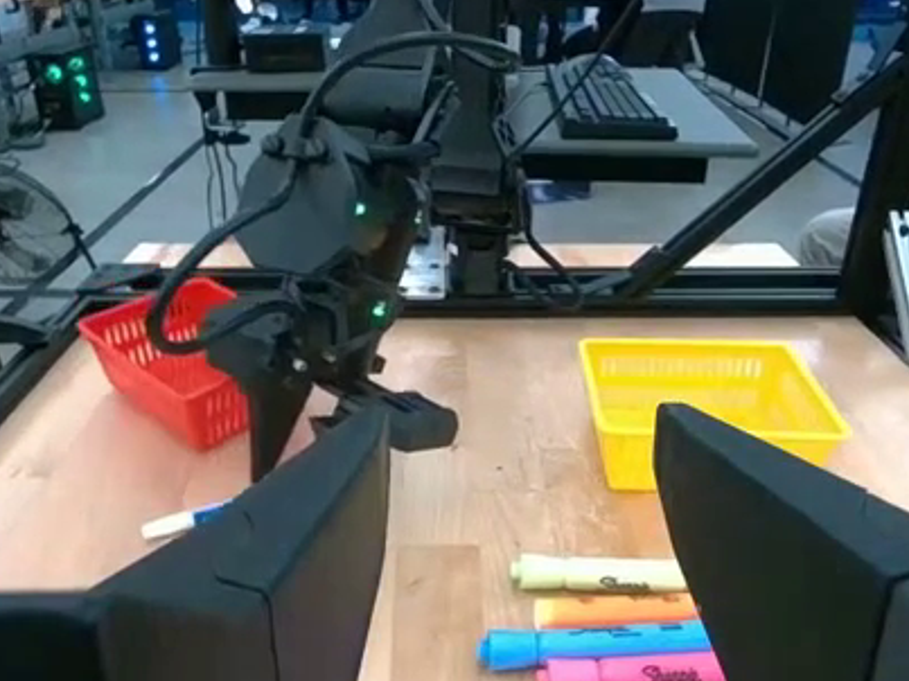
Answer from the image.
Operator: What's the along-axis gap between the gripper tips and the yellow marker at <616, 576>?
Robot: 22.1 cm
Operator: Side offset from my fingertips to the yellow marker at <616, 576>?
Robot: Right: 8.1 cm
